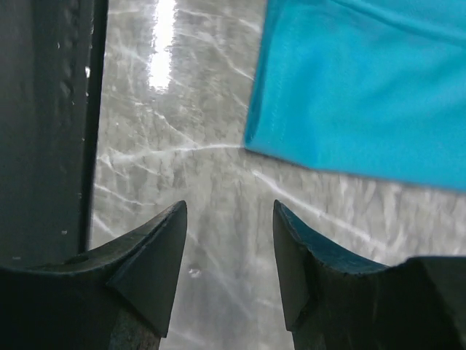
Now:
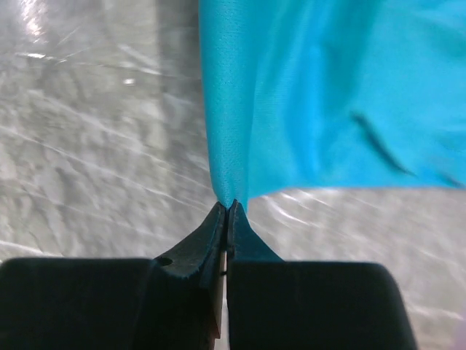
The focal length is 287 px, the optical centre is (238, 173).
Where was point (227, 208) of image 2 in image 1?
on the gripper
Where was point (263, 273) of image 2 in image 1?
on the gripper
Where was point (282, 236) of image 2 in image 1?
out of view
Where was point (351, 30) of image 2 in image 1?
out of view
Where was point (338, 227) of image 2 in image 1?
out of view
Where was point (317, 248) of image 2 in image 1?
out of view
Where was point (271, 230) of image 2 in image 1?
out of view
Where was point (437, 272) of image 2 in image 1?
out of view
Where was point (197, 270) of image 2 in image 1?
on the gripper
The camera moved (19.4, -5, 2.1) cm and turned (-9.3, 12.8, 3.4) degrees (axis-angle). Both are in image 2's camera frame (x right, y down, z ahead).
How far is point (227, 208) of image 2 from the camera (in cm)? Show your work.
Match in image 1: it moves with the camera, so can't triangulate
Depth by eye ≈ 14.0 cm
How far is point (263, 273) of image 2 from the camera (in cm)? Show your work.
Match in image 1: it moves with the camera, so can't triangulate
Depth by eye ≈ 3.3 cm
